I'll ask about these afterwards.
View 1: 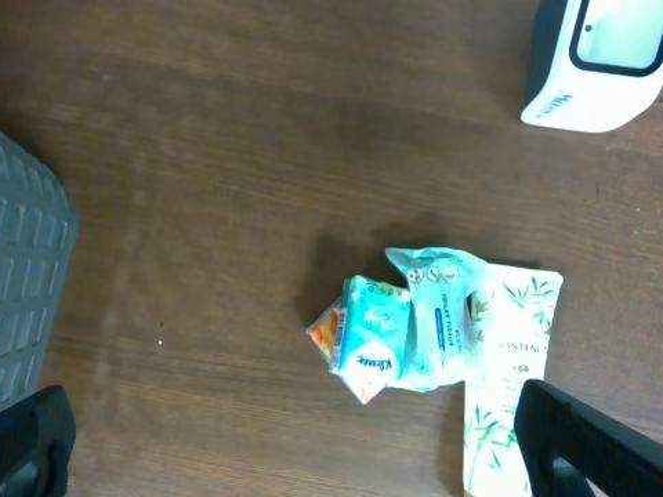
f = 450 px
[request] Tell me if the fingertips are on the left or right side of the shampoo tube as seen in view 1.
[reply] Left.
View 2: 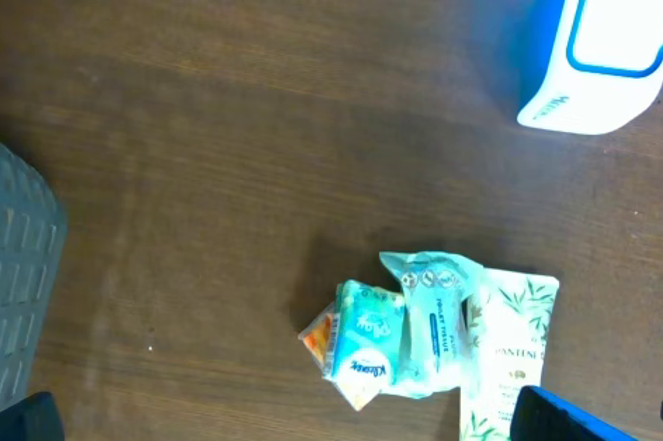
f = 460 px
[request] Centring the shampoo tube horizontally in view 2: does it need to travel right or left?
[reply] Left.
